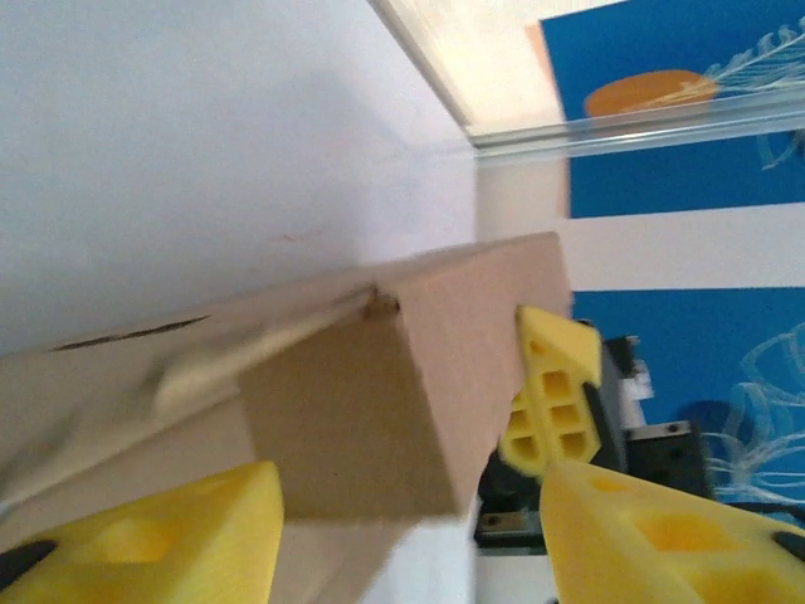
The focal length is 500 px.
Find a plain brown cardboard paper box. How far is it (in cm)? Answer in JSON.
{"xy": [379, 415], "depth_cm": 11.5}
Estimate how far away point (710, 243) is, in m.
0.674
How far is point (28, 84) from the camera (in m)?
0.178
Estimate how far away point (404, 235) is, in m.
0.493
